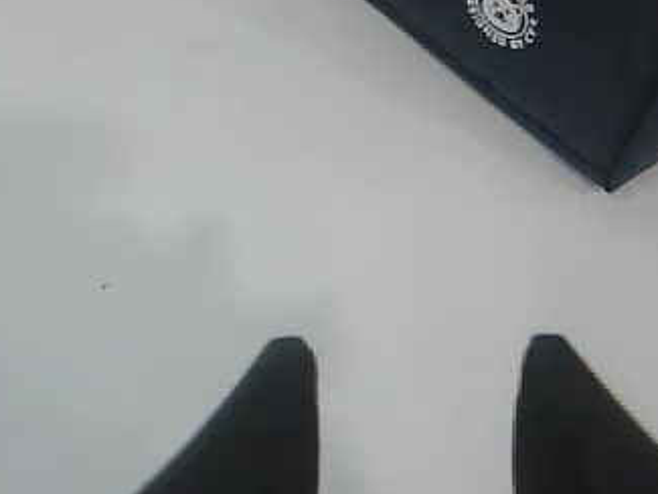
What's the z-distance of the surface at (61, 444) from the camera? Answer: 14.0 in
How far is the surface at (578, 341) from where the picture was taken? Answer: 14.2 in
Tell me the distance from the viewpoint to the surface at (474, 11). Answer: 14.7 in
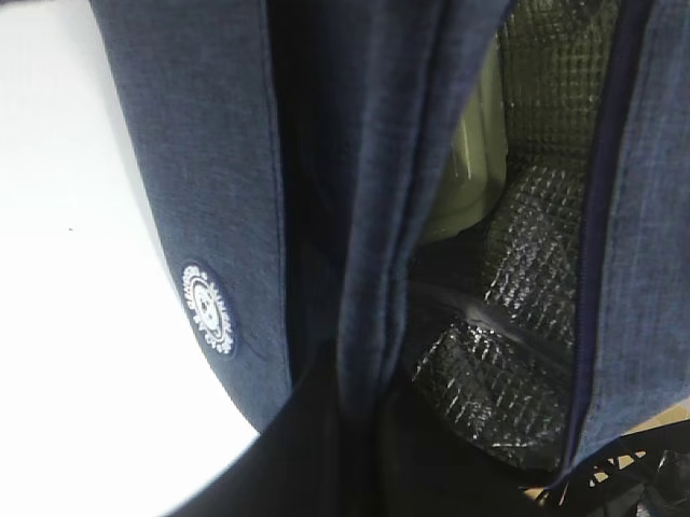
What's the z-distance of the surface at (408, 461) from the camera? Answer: 2.9 in
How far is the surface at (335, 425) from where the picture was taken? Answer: 3.3 in
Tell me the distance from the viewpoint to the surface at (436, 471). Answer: 2.8 in
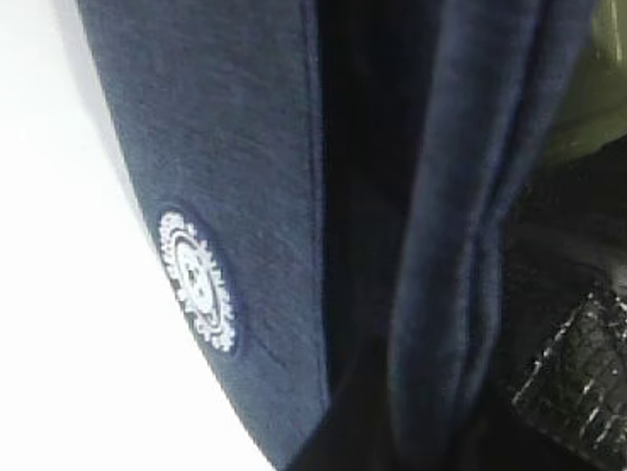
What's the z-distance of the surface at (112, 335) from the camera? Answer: 10.6 in
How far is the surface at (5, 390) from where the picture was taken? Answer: 10.3 in
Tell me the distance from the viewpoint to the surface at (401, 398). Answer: 3.9 in
